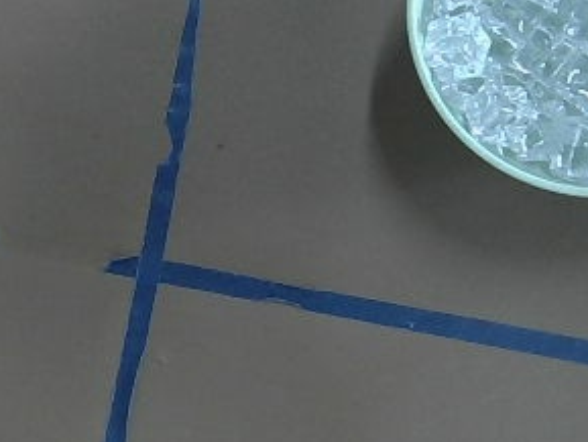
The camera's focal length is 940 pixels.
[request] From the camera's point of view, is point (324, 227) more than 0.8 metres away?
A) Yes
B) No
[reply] B
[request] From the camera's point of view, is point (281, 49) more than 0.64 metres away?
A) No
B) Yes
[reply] A
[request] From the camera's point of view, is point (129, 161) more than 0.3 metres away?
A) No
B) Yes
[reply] B
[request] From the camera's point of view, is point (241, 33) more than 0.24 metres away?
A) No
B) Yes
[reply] B
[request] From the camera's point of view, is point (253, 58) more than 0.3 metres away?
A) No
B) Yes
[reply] B
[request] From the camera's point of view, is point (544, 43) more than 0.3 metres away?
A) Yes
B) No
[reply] A
